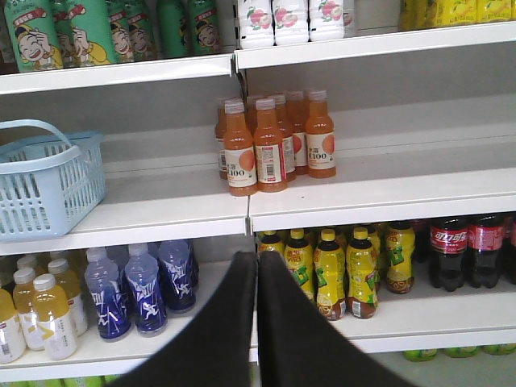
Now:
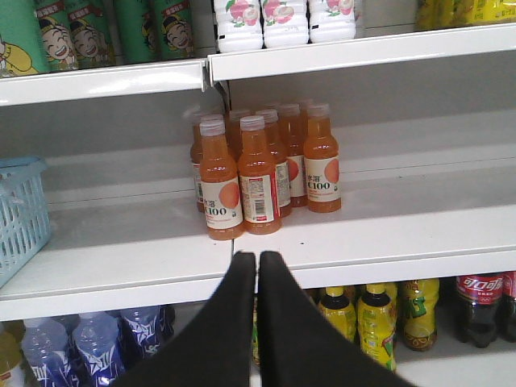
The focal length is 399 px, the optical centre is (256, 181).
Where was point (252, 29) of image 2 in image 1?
[266, 31]
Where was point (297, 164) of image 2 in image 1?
[300, 139]
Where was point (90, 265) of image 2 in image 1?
[140, 212]
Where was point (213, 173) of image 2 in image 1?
[234, 143]
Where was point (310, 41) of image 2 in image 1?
[309, 40]
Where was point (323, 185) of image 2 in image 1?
[321, 156]
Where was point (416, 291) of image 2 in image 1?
[396, 242]
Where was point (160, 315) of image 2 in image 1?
[189, 262]
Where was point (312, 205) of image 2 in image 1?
[312, 173]
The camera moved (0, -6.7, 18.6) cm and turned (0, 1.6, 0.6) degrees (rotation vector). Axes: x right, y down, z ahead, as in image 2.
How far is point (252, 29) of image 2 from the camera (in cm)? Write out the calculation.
Same point in image 1: (266, 31)
Lens distortion: small
Corrected for the turn = (266, 31) rotated by (0, -1.6, -0.6) degrees = (253, 31)
Parallax in y = 31 − 29 = 2 px, too small to triangulate
Depth by eye ≈ 54.6 cm
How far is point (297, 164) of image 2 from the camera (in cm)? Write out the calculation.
Same point in image 1: (300, 139)
Lens distortion: small
Corrected for the turn = (300, 139) rotated by (0, -1.6, -0.6) degrees = (288, 139)
Parallax in y = 139 − 164 = -25 px
Pixels from centre = 139 − 181 = -42 px
Depth = (focal length × move down − pixels from centre × move ahead) ÷ parallax = (399 × (-6.7) − (-42) × 18.6) ÷ (-25) = (-2673.3 − (-781.2)) ÷ (-25) = -1892.1 ÷ (-25) = 75.7 cm
